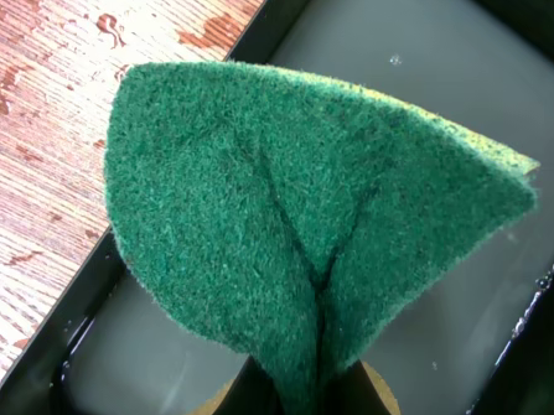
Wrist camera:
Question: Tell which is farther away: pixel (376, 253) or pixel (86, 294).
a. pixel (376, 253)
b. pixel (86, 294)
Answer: b. pixel (86, 294)

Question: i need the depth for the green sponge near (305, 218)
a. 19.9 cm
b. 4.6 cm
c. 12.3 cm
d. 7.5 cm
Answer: d. 7.5 cm

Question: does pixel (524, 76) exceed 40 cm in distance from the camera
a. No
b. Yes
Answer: a. No

